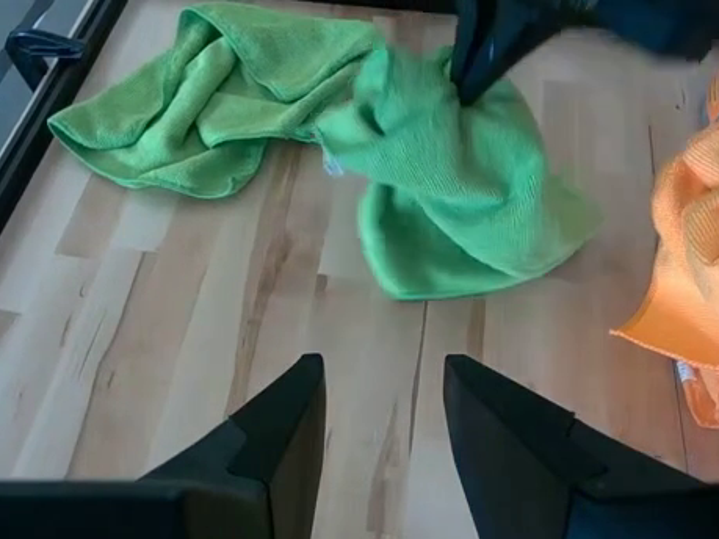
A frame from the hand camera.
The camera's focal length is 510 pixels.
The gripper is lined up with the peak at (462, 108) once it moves 6 cm to the right and 5 cm up.
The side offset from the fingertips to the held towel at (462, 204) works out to 7 cm to the right.
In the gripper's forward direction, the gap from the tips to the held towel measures 22 cm.
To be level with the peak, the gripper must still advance 23 cm.
